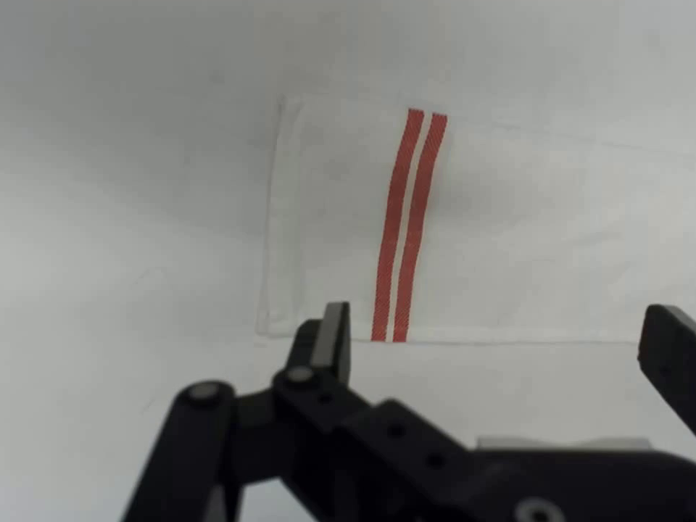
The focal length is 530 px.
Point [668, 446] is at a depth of 444 mm.
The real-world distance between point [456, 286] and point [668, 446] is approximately 278 mm.
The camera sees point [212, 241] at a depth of 292 mm.
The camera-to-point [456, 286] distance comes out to 338 mm.
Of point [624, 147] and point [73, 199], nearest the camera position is point [73, 199].
